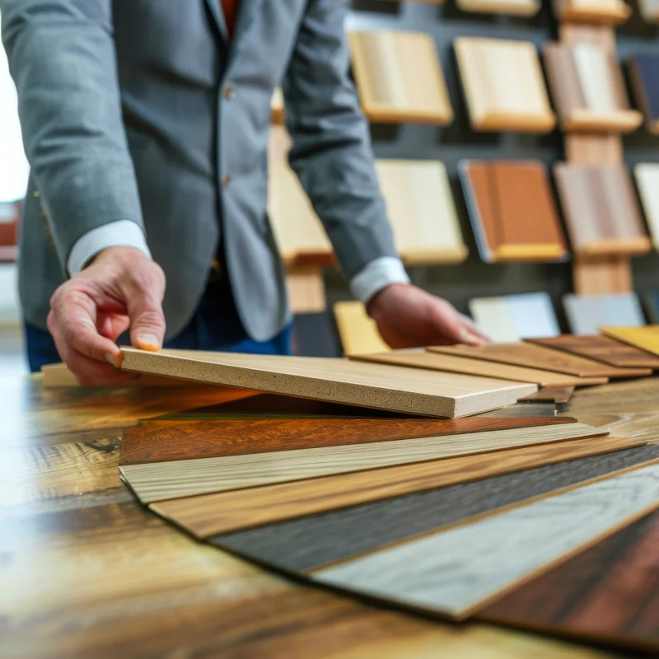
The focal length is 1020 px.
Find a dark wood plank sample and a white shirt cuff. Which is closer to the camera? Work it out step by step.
Dark wood plank sample: pixel (291, 433), depth: about 66.1 cm
White shirt cuff: pixel (105, 241), depth: about 91.5 cm
Depths: 66.1 < 91.5
Closer to the camera: dark wood plank sample
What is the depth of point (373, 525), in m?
0.499
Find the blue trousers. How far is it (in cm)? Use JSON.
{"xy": [193, 337], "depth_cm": 127.4}
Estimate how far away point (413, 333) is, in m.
1.192
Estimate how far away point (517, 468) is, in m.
0.568
